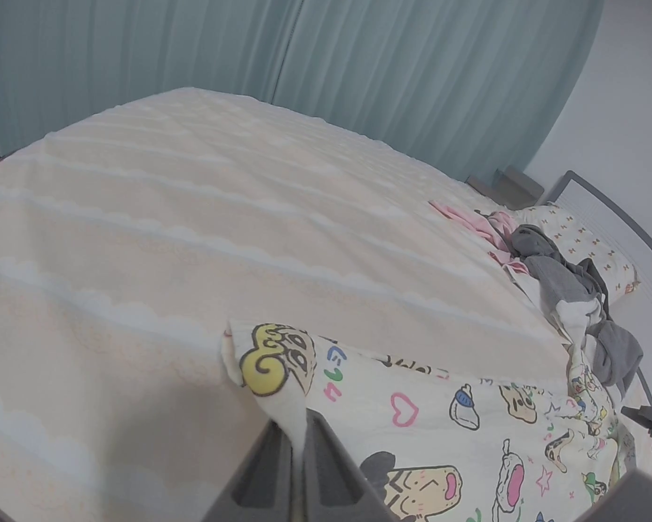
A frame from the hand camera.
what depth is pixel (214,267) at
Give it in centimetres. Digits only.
15.2

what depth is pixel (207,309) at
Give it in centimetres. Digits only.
12.6

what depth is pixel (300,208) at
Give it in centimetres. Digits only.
25.4

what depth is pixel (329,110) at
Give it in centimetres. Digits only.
106.0

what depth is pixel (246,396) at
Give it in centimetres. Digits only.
10.0

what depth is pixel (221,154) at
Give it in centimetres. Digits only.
29.6

